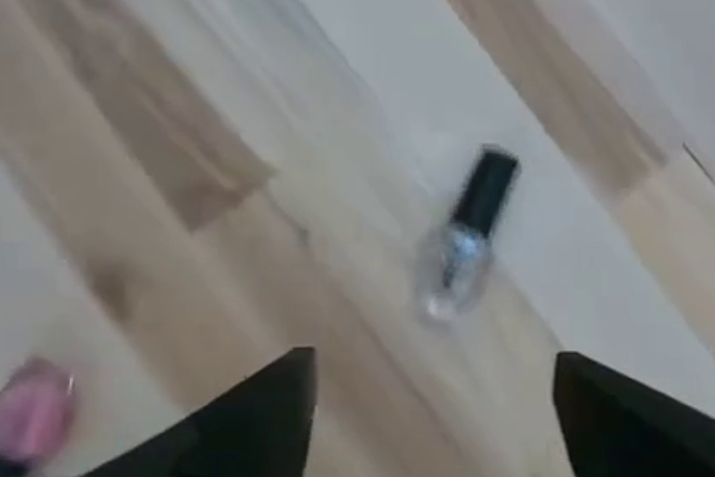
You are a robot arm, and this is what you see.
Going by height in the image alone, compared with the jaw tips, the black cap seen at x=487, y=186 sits higher.
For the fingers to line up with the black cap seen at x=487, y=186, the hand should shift 2.7 centimetres right.
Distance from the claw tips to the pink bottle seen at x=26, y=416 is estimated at 16.8 centimetres.
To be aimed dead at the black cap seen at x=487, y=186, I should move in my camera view up.
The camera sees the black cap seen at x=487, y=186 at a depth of 20.1 centimetres.
